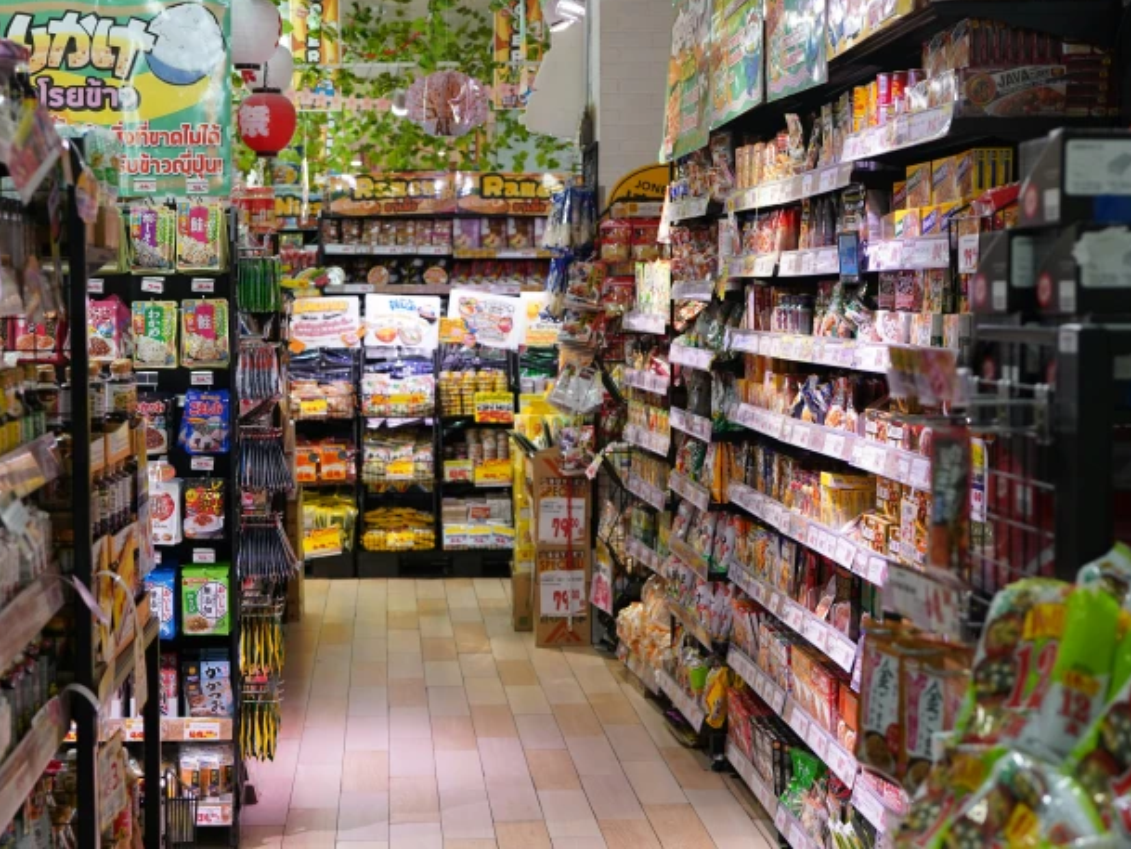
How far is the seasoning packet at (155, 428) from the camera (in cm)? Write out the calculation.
Edges: (155, 396), (155, 455)
Actual size ~ 21.8 cm
Size in pixels = 455 - 396 = 59 px
Focal length ~ 1380 px
Depth = focal length * actual size / size in pixels = 1380 * 21.8 / 59 = 509.9 cm
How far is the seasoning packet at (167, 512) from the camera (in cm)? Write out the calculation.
Edges: (164, 481), (166, 546)
Actual size ~ 23.9 cm
Size in pixels = sqrt((166 - 164)**2 + (546 - 481)**2) = 65 px
Depth = focal length * actual size / size in pixels = 1380 * 23.9 / 65 = 507.4 cm
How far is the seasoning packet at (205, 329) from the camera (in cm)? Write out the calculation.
Edges: (205, 298), (205, 367)
Actual size ~ 25.5 cm
Size in pixels = 367 - 298 = 69 px
Depth = focal length * actual size / size in pixels = 1380 * 25.5 / 69 = 510.0 cm
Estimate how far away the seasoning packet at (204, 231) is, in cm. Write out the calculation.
Edges: (201, 201), (201, 271)
Actual size ~ 26.0 cm
Size in pixels = 271 - 201 = 70 px
Depth = focal length * actual size / size in pixels = 1380 * 26.0 / 70 = 512.6 cm
